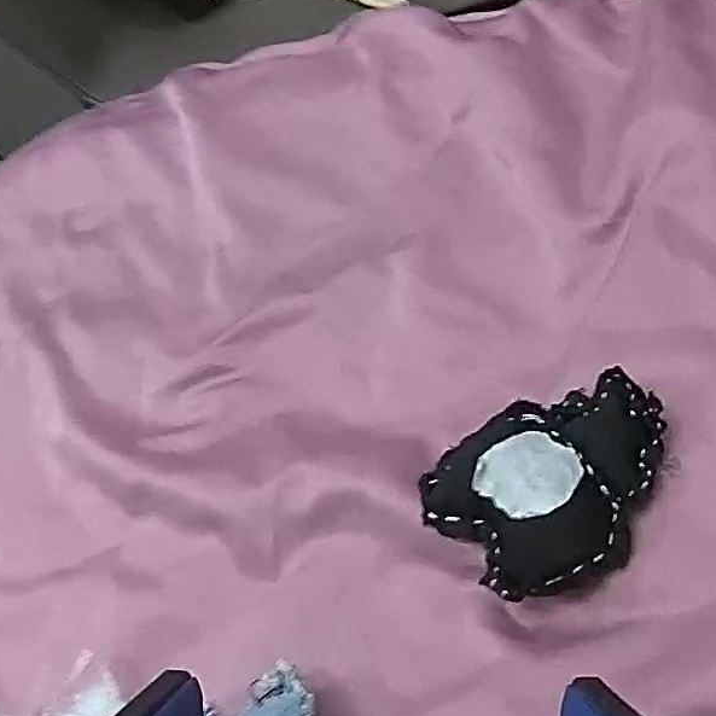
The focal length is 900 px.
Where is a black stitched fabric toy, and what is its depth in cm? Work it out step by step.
Pixel: (542, 487)
Endpoints: (445, 535), (665, 444)
Apparent size = √((665 - 445)² + (535 - 444)²) = 238 px
Actual size ≈ 6.4 cm
Distance from the camera = focal length · actual size / apparent size = 900 · 6.4 / 238 = 24.2 cm
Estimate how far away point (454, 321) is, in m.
0.291
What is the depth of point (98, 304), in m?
0.397
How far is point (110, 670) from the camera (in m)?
0.300
